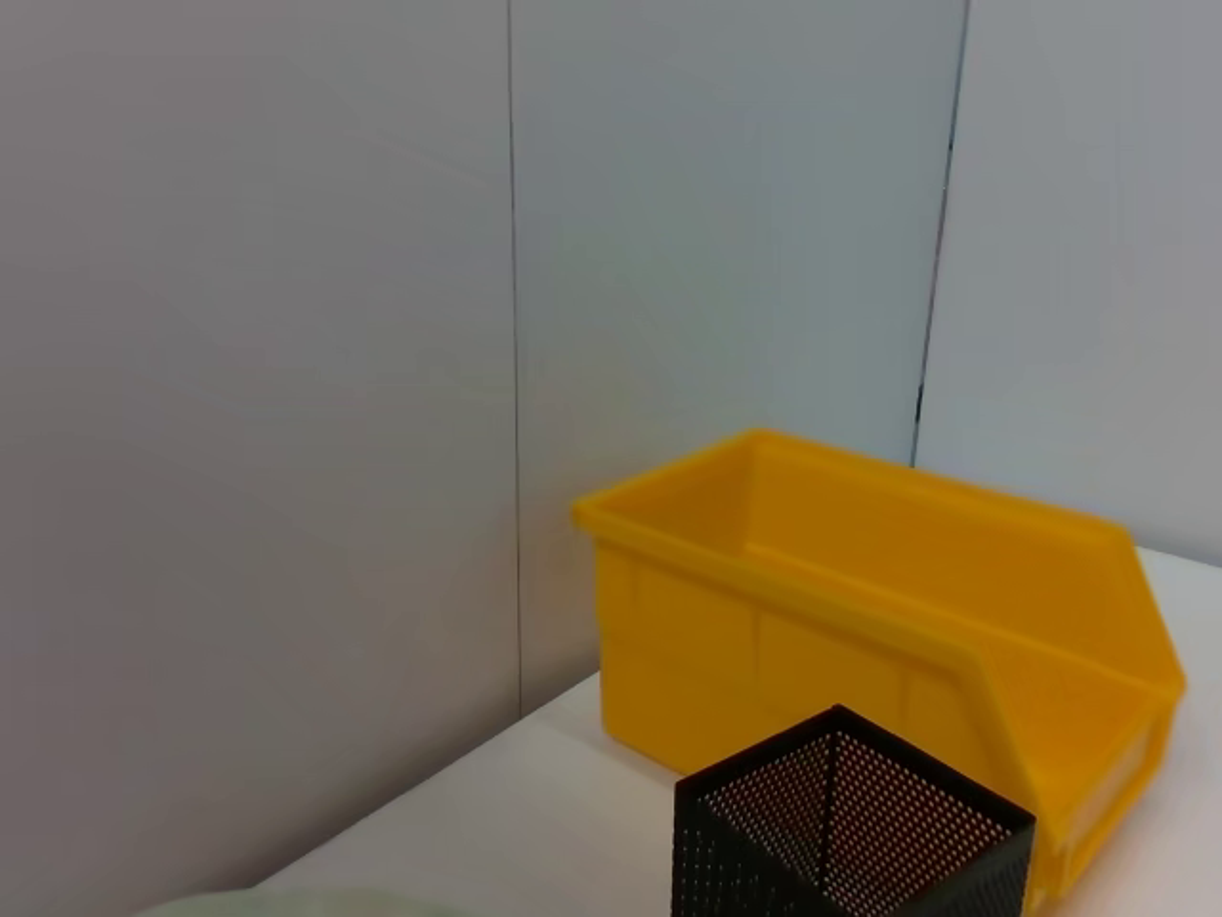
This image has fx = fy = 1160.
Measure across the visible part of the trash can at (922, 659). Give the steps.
True size ≈ 25.6 cm
Edges: (574, 518), (1161, 757)
Size in pixels = √((1161 − 574)² + (757 − 518)²) = 634 px
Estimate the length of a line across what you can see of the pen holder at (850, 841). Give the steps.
True size ≈ 9.5 cm
Edges: (674, 811), (1024, 811)
Size in pixels = 1024 − 674 = 350 px
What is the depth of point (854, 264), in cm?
72.2
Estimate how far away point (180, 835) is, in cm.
44.1
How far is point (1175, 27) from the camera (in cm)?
68.0
